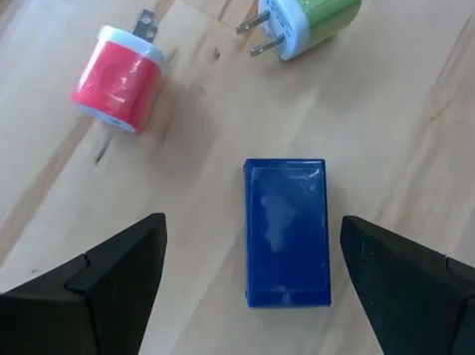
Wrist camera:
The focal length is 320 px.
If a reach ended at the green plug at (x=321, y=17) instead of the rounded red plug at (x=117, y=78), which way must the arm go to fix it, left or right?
left
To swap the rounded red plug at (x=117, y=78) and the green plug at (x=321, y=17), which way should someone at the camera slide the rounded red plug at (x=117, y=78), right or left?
right
